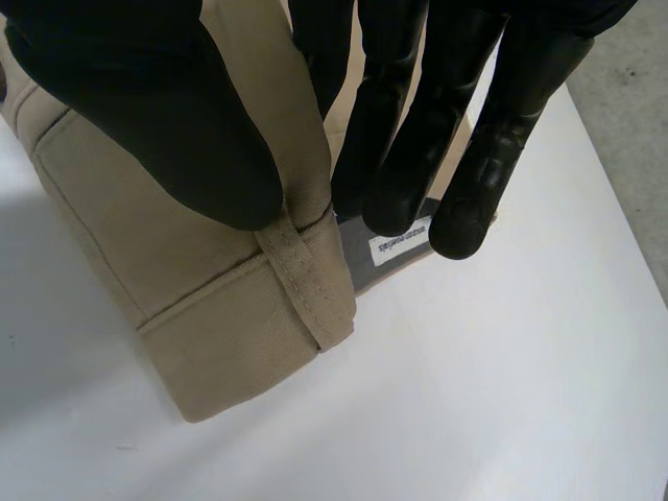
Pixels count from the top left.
**Compare the depth of pixel (x=446, y=397) and pixel (x=538, y=258); which is closer to the camera?**
pixel (x=446, y=397)

**Quick one: depth of pixel (x=577, y=101)? Use cm. Digits only.**
62.5

**Is pixel (x=562, y=182) further back in the scene than pixel (x=435, y=335)? Answer yes or no.**
yes

